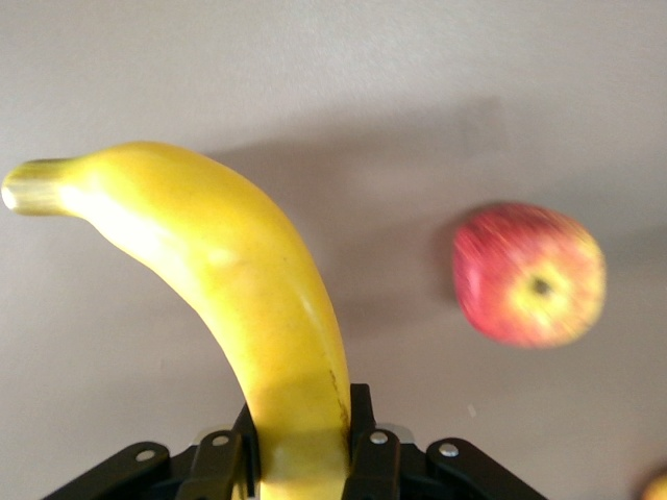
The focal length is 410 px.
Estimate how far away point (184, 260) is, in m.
0.11
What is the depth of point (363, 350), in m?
0.27
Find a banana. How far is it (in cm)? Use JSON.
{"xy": [172, 207], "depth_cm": 10.9}
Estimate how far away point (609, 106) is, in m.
0.21
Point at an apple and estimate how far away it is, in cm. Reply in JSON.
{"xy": [528, 266], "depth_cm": 17.8}
